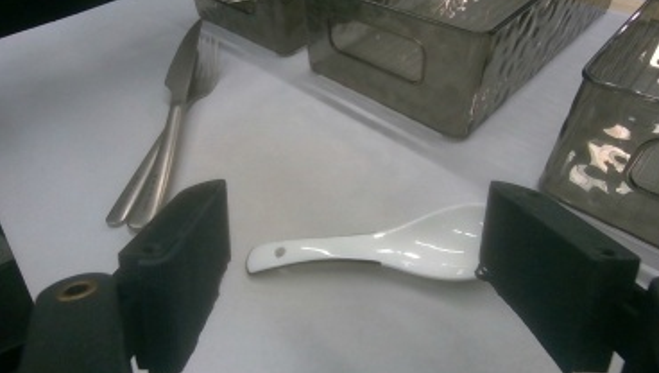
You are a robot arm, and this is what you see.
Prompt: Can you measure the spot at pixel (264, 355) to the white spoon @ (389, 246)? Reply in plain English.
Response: approx 8.1 centimetres

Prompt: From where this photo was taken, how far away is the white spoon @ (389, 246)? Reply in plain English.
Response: 20.6 centimetres from the camera.

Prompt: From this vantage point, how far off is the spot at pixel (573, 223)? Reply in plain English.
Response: Looks like 7.9 centimetres.

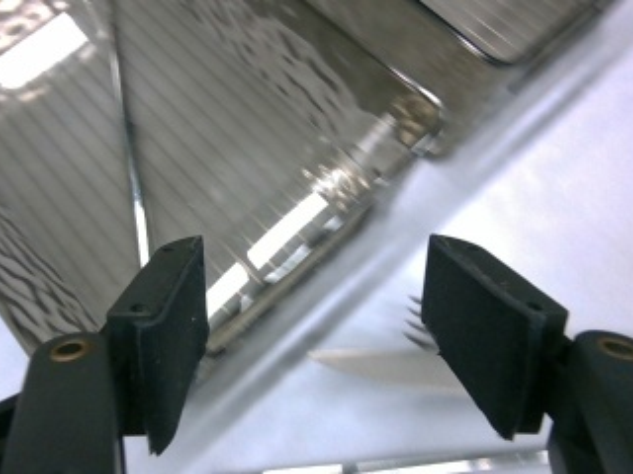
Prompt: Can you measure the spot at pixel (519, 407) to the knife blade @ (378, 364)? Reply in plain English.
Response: approx 10.4 centimetres

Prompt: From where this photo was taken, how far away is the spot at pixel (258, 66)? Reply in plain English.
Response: 23.3 centimetres from the camera.

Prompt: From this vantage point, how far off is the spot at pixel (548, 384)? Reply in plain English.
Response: Looks like 7.4 centimetres.

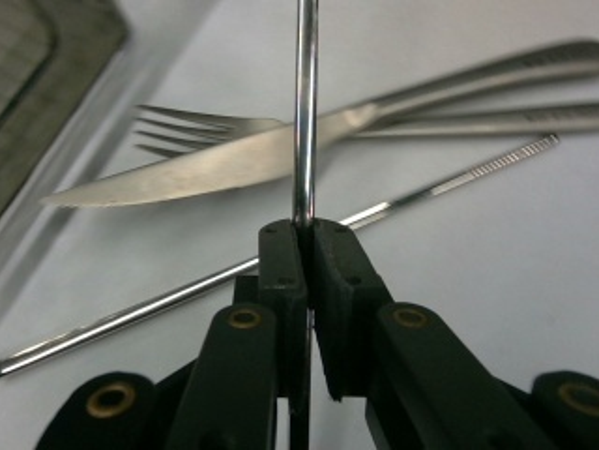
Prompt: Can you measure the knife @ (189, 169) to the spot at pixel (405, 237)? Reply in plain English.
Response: approx 8.8 centimetres

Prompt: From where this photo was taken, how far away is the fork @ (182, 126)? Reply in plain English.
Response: 17.1 centimetres from the camera.

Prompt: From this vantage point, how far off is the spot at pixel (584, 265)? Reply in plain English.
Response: Looks like 16.6 centimetres.

